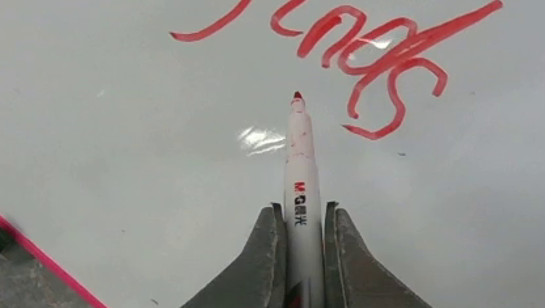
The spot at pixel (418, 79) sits 21.0 cm from the camera.
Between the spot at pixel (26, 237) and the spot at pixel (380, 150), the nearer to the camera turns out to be the spot at pixel (380, 150).
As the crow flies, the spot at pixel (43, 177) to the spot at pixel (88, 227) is 3.3 cm.
